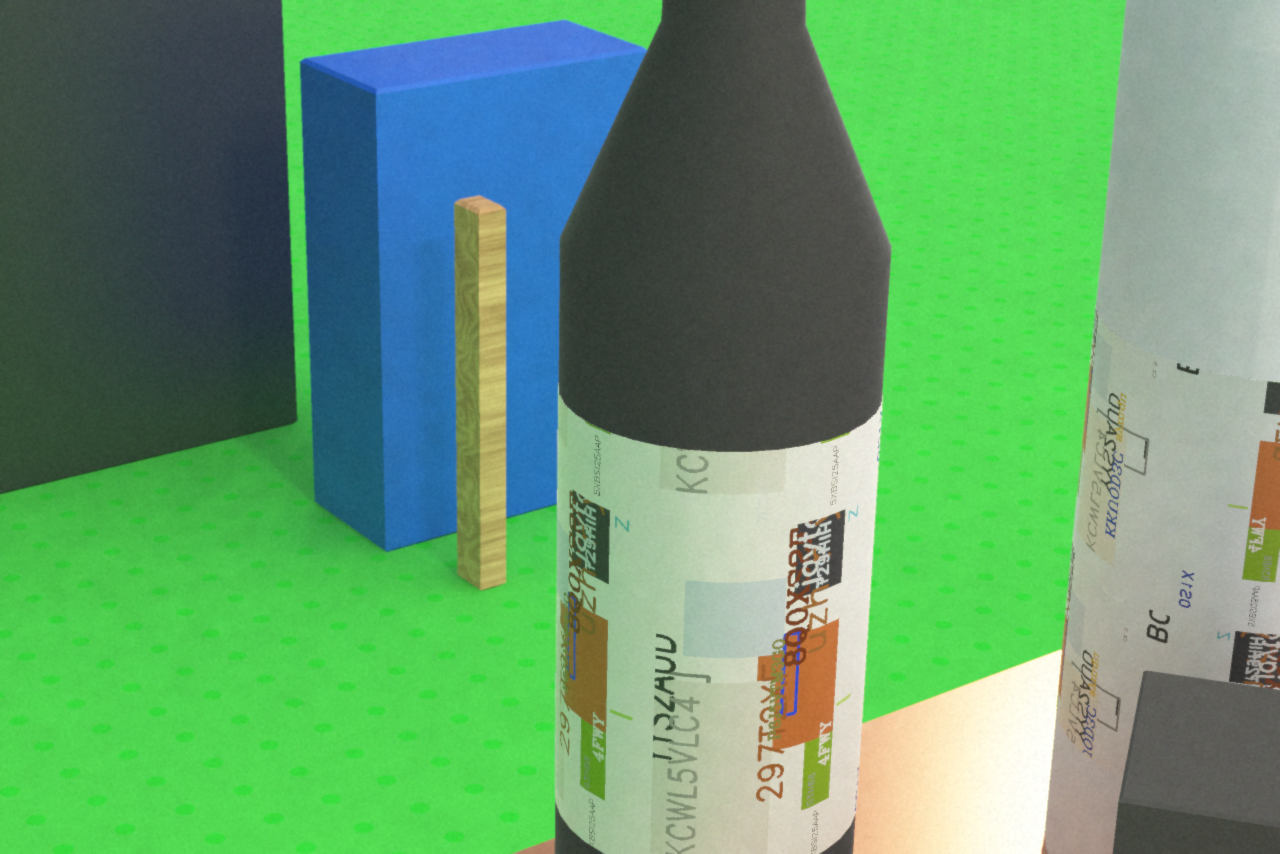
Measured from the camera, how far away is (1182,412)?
1.915ft

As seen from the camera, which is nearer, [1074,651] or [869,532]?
[869,532]

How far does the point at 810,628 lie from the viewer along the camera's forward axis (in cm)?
56.3

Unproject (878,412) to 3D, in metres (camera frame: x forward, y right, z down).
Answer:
(0.563, 0.055, -0.003)

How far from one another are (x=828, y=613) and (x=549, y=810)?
60.34 inches

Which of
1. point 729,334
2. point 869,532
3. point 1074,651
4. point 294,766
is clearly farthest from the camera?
point 294,766

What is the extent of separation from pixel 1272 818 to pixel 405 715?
1746mm

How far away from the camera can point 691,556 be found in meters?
0.549

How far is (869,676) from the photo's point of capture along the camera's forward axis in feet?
7.535

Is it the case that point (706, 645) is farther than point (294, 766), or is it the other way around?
point (294, 766)

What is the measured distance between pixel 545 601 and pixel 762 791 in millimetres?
1858

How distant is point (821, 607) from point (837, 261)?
83 millimetres

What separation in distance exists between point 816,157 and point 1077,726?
0.190 metres

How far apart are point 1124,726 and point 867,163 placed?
3.276 m

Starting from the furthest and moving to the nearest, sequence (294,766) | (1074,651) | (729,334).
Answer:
(294,766) → (1074,651) → (729,334)

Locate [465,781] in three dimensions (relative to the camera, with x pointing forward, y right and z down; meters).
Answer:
(2.107, -0.150, 0.306)

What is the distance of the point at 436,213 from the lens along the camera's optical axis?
2.415m

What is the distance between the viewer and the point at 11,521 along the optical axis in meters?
2.572

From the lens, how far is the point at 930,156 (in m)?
3.896

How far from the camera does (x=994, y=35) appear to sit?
183.35 inches

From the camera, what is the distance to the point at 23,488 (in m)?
2.647

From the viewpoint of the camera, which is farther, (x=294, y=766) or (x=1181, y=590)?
(x=294, y=766)

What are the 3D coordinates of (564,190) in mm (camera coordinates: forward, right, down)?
(2501, -77, -242)
